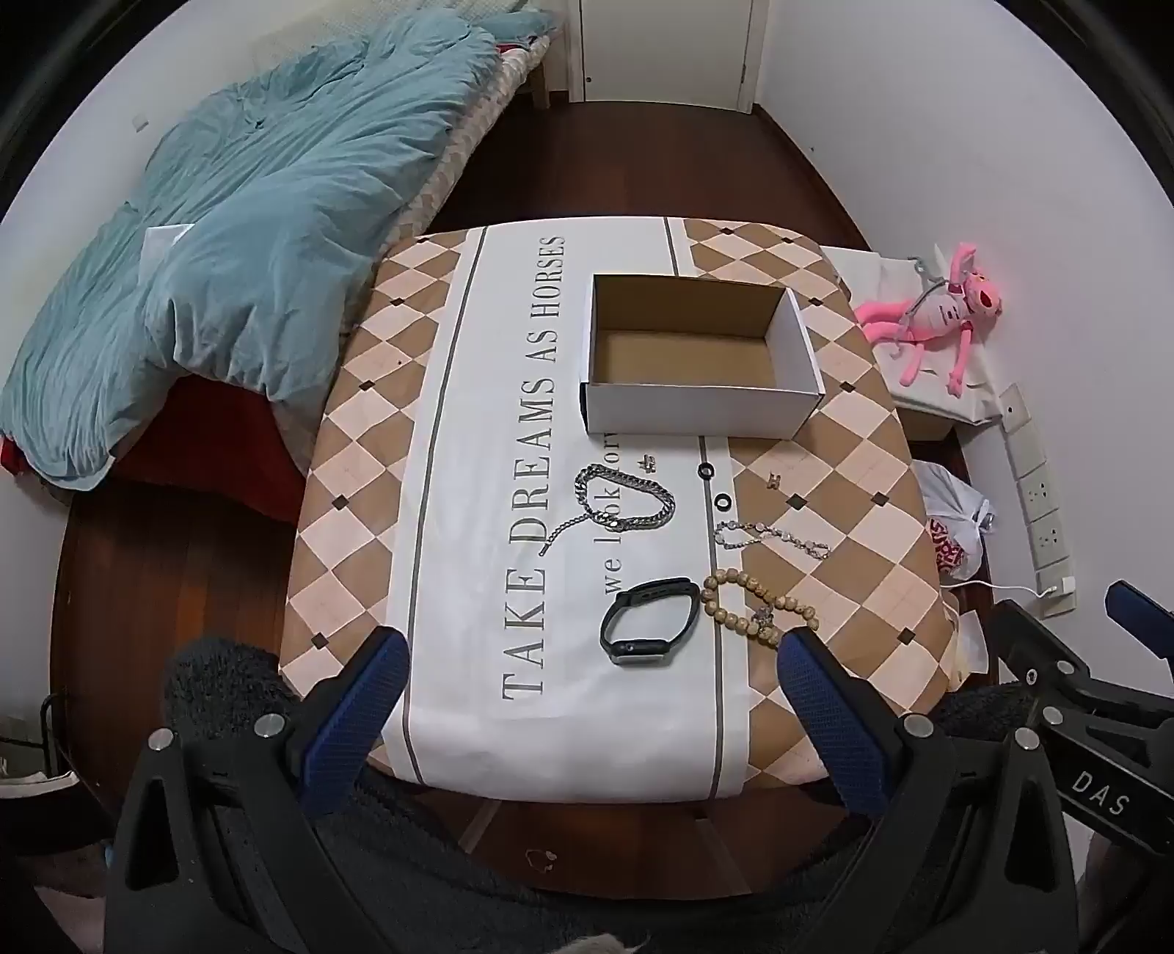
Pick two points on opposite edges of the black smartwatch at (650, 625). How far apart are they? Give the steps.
True span: about 5.5 cm
Edges: (647, 582), (653, 662)
Span in the image = sqrt((653 - 647)^2 + (662 - 582)^2) = 80 px
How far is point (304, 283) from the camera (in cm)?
33.9
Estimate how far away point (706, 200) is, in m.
1.205
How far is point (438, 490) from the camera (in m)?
0.350
